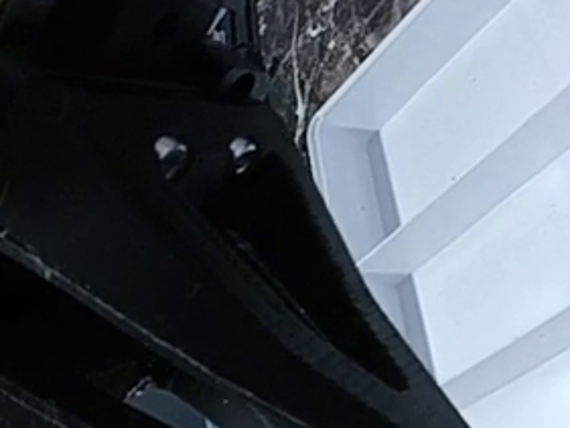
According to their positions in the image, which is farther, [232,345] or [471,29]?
[471,29]

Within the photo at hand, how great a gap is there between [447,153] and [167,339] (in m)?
0.28

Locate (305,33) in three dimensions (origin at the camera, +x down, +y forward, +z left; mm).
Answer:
(-144, 547, -14)

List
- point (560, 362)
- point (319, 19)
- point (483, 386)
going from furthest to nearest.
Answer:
point (319, 19) > point (483, 386) > point (560, 362)

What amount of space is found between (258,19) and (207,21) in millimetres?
546

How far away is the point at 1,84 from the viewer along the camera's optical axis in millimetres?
89

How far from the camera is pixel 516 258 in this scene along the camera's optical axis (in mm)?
293

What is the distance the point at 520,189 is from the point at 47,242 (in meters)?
0.25

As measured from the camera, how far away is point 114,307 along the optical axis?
0.09 metres

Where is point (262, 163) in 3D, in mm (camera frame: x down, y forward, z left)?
(-9, 125, 4)

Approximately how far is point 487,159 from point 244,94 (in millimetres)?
182

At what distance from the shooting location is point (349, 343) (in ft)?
0.37

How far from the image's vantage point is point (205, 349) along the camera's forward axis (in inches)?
3.58

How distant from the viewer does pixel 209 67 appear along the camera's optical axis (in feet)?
0.41

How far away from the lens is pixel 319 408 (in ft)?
0.30

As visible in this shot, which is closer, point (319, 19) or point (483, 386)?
point (483, 386)

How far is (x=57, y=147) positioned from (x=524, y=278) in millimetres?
243

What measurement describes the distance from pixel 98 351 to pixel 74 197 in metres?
0.04

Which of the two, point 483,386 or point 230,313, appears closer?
point 230,313

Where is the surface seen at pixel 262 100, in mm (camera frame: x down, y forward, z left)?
(-22, 136, 5)

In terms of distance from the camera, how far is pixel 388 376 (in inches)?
4.20

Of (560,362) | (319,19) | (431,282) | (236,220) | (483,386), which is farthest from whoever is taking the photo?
(319,19)

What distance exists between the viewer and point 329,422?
92 mm
